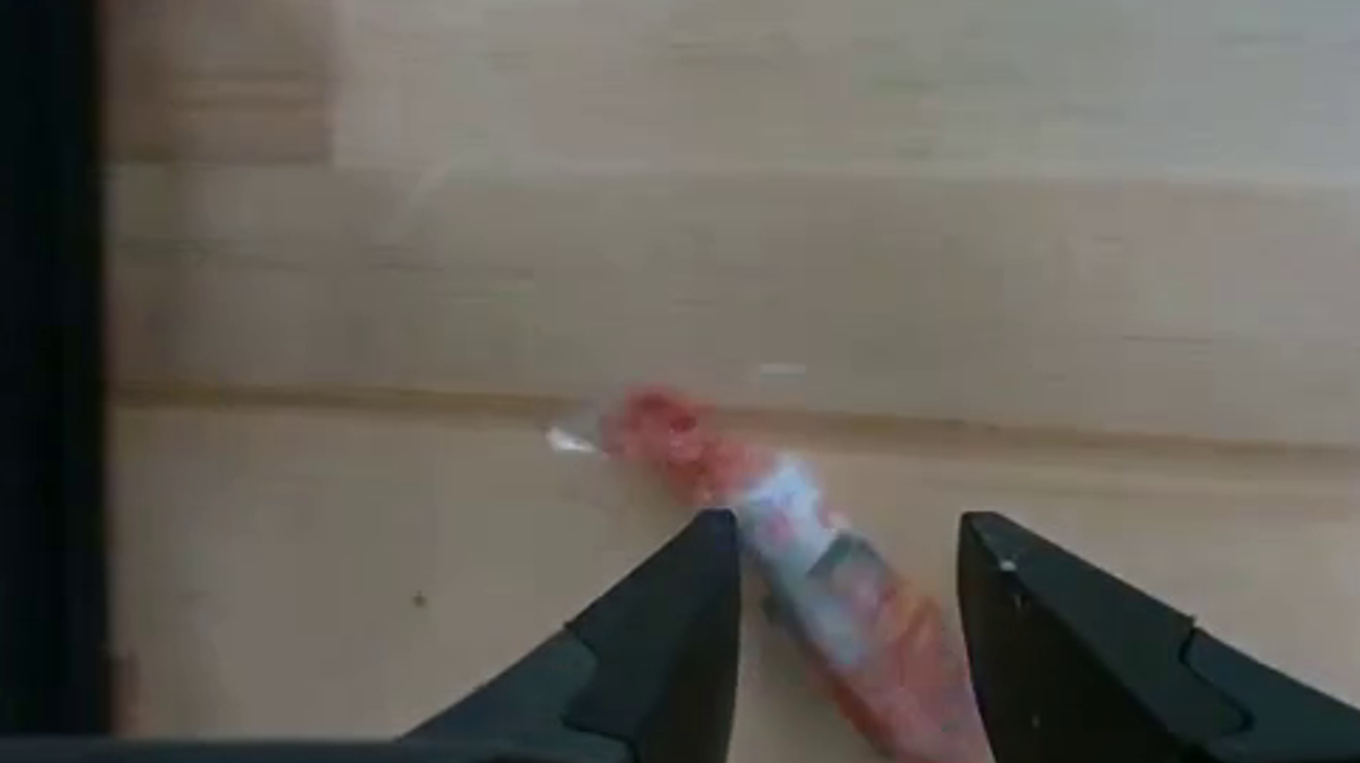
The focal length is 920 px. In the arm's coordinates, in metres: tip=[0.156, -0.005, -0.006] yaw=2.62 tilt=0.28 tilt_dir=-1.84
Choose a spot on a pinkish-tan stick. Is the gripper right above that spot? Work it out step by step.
Pinkish-tan stick: at (804, 575)
Spot straight below the gripper: (853, 539)
Gap right in the image ≈ -0.006 m
Gap up in the image ≈ -0.005 m
Image right, in the arm's axes = (cos(yaw), sin(yaw)) = (cos(2.62), sin(2.62)) = (-0.867, 0.498)
Image up, in the arm's axes = (-sin(yaw), cos(yaw)) = (-0.498, -0.867)
Move = gap right × image right + gap up × image up = -0.006 × (-0.867, 0.498) + (-0.005) × (-0.498, -0.867) = (0.008, 0.001) m
Goal = tip + move = (0.156, -0.005) + (0.008, 0.001) = (0.164, -0.004) m
Distance to move = √(0.008² + 0.001²) = 0.008 m
Lined up (within 0.02 m)? 0.008 < 0.02, so yes
